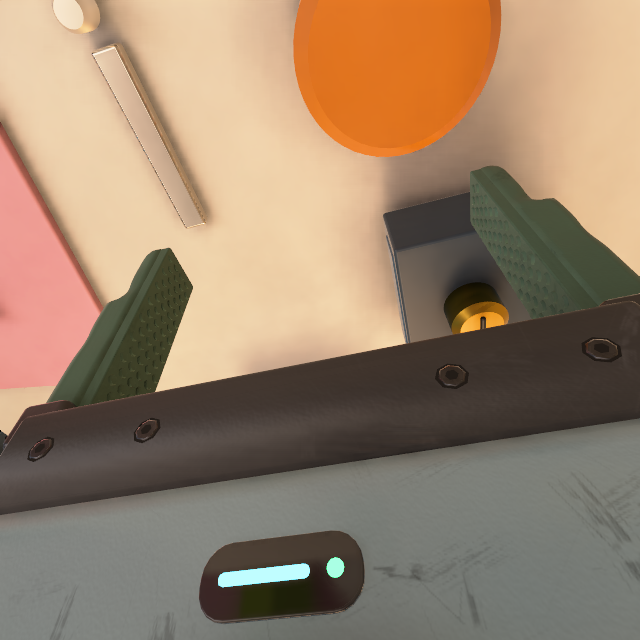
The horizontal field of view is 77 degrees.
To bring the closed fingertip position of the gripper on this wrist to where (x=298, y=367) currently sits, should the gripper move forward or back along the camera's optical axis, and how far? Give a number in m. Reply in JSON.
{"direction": "back", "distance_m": 0.080}

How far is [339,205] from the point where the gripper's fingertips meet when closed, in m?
0.118

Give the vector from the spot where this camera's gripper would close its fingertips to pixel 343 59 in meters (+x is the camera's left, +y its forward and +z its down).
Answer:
(-0.009, -0.016, -0.055)

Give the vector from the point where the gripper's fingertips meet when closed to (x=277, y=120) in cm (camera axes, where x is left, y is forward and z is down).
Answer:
(2.3, 7.5, -8.0)

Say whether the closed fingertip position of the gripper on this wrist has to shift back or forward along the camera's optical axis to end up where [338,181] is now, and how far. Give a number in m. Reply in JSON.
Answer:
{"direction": "forward", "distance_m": 0.098}

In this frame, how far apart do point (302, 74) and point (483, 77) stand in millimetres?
63

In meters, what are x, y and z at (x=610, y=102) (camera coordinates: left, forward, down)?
(-0.161, 0.222, -0.121)

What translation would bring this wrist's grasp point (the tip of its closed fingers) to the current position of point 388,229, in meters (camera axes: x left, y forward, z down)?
(-0.041, 0.085, -0.021)

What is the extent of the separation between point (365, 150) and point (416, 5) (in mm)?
46

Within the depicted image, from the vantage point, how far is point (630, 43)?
0.669ft

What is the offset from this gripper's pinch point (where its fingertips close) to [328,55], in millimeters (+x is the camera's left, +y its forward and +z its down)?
(-4, -17, -56)

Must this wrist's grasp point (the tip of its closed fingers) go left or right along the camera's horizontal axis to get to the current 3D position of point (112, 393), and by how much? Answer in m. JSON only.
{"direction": "left", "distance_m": 0.053}

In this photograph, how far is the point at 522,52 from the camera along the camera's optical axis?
0.674ft

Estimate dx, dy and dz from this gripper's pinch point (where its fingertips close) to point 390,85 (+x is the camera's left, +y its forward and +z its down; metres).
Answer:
(-0.025, -0.010, -0.050)

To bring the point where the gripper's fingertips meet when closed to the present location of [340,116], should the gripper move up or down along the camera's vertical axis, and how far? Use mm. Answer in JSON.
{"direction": "up", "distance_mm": 42}

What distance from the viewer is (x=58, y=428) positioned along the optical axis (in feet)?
0.240

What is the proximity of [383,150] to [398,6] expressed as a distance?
0.044m

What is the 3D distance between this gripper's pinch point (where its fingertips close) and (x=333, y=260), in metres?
0.137

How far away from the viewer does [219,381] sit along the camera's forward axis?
7.2 cm

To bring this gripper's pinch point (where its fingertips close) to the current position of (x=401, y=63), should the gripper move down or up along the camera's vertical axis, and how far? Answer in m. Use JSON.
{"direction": "up", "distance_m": 0.055}
